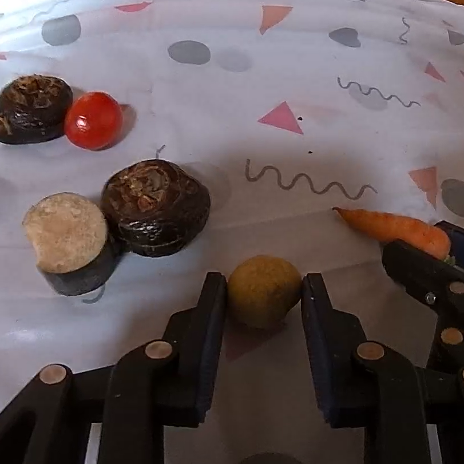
- How far apart, point to point, are the carrot at column 397, row 227 and the cut dark cylinder at column 71, row 244? No need to be exact. Don't use digits.
- five inches
- Which one is closer to the lens, the cut dark cylinder or the red tomato, in this image?
- the cut dark cylinder
- To pick up the small yellow-brown round fruit, how wide is it across? No need to be exact. Don't use digits.
- one inch
